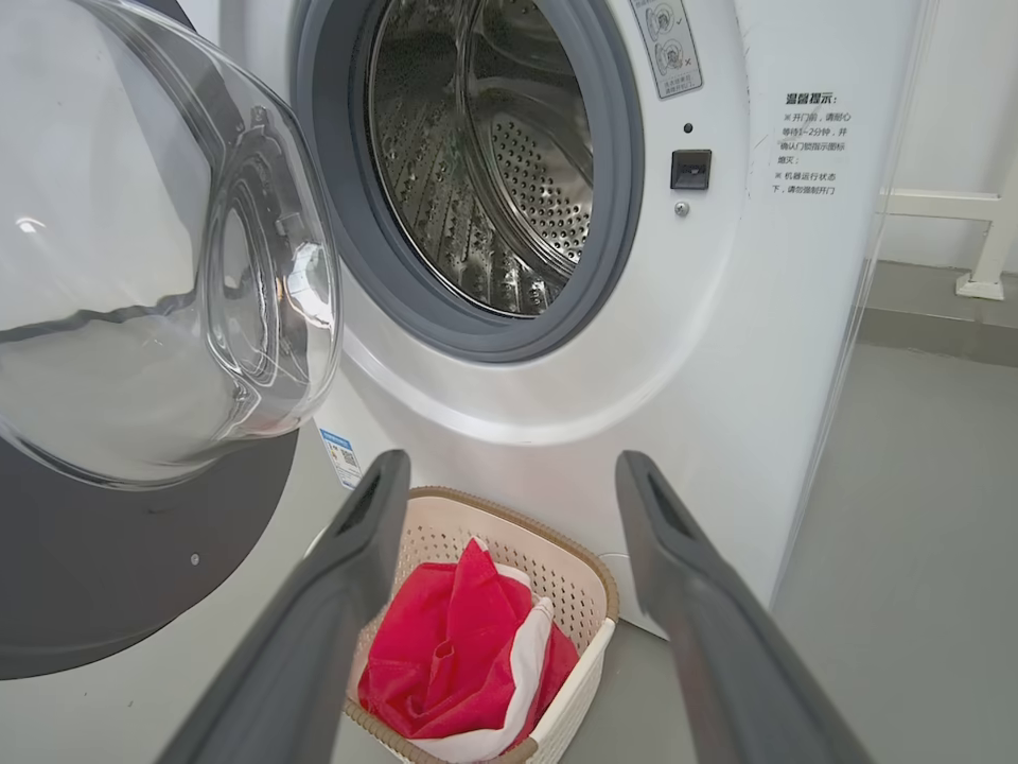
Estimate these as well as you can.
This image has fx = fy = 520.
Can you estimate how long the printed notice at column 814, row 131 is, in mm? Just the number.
50
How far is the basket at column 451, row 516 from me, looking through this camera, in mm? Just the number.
602
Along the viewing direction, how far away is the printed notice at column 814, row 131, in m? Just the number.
0.254
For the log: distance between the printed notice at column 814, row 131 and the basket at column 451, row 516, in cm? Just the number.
49.4
